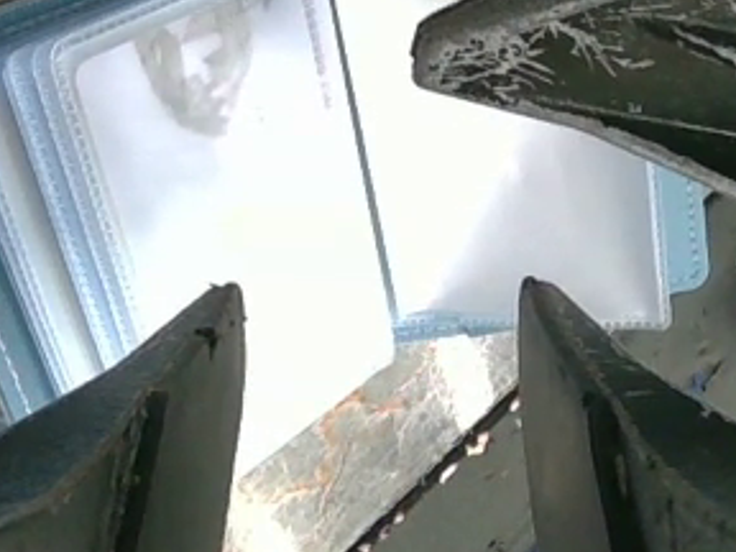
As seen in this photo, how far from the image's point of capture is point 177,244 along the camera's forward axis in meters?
0.175

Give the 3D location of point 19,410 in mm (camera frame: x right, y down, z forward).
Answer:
(-59, 22, 173)

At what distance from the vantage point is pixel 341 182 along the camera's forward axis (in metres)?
0.192

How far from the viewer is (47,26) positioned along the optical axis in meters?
0.153

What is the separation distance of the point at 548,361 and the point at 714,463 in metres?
0.036

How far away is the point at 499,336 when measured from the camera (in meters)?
0.272

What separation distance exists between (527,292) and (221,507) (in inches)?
1.98

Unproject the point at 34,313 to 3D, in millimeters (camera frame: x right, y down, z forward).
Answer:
(-54, 6, 164)

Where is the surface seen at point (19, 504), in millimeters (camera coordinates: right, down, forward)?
(-25, 16, 73)

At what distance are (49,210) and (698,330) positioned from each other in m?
0.244

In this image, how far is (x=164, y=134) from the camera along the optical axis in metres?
0.166

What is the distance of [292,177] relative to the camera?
18.4 centimetres

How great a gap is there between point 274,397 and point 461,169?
59 millimetres

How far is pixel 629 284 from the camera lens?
0.224 m

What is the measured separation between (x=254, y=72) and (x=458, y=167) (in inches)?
2.05

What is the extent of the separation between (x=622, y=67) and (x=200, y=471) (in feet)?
0.280

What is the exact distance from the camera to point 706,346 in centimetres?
34.6

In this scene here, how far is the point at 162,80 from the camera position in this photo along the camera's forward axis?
162 millimetres
